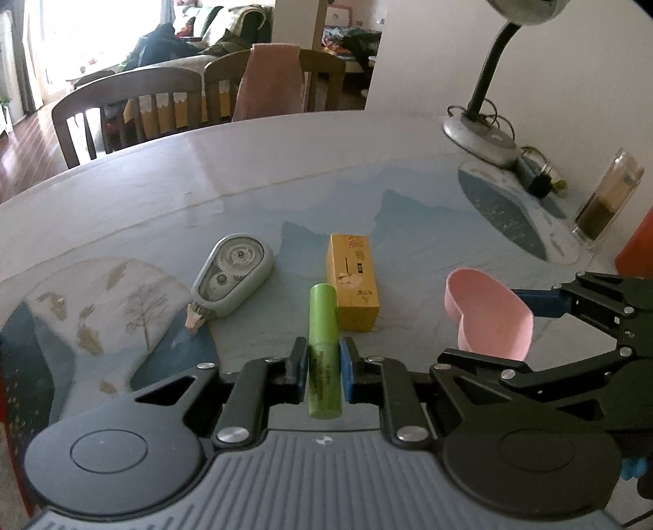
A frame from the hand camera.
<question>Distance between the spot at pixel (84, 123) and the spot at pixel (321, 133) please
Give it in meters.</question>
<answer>0.691 m</answer>
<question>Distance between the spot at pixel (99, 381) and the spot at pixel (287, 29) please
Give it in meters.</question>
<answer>2.041 m</answer>
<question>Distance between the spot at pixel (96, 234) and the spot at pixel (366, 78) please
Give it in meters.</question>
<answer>3.335 m</answer>
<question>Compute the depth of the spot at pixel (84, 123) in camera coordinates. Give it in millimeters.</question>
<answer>567 mm</answer>
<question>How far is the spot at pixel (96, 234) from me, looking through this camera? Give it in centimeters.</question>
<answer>25.0 cm</answer>
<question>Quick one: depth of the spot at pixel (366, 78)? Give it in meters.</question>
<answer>2.788 m</answer>
